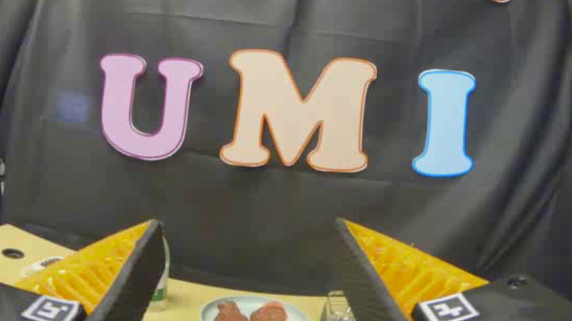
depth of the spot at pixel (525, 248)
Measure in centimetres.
Roughly 83.4 centimetres

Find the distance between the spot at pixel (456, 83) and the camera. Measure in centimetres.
Roughly 80.4 centimetres

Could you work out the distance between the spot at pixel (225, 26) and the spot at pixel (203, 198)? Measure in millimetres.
Roughly 501 millimetres

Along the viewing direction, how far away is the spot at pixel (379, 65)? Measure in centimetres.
Roughly 80.6 centimetres

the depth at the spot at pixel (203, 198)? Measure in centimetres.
Roughly 83.1 centimetres

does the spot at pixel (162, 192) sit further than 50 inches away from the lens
No

